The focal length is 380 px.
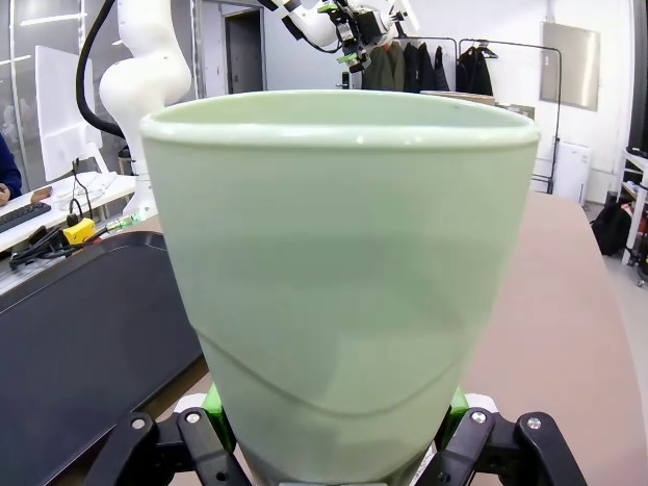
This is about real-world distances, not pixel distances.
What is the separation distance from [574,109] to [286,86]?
305.3 cm

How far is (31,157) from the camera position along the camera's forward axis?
214.2 centimetres

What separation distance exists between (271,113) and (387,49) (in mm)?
3775

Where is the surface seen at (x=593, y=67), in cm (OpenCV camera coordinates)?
(249.9, -167.6, 260.9)

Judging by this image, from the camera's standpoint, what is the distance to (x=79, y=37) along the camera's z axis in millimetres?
2151

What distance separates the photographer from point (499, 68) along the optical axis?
3.07m

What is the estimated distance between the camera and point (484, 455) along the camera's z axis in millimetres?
83

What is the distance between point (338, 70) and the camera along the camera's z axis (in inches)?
145.24

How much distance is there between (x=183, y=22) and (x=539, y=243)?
367.1cm

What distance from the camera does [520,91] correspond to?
3063 mm

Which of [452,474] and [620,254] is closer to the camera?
[452,474]

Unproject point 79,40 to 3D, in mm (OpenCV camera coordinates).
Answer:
(-1864, -1573, 2159)

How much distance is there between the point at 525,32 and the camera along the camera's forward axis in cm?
279.7

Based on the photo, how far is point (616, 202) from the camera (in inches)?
83.82

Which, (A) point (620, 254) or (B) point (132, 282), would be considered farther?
(A) point (620, 254)

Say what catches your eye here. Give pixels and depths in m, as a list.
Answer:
- cup (341, 276): 0.055 m

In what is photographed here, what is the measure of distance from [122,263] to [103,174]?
0.94 metres

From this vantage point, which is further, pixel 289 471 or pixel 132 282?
pixel 132 282
